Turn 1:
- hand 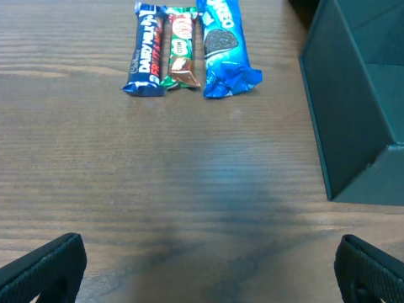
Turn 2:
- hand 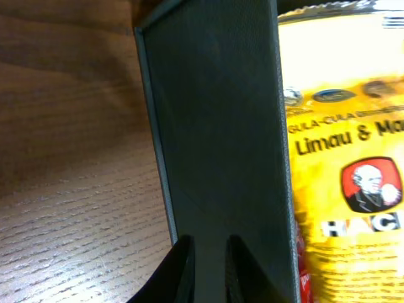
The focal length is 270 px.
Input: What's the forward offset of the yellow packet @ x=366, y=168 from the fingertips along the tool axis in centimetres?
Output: About 2.8 centimeters
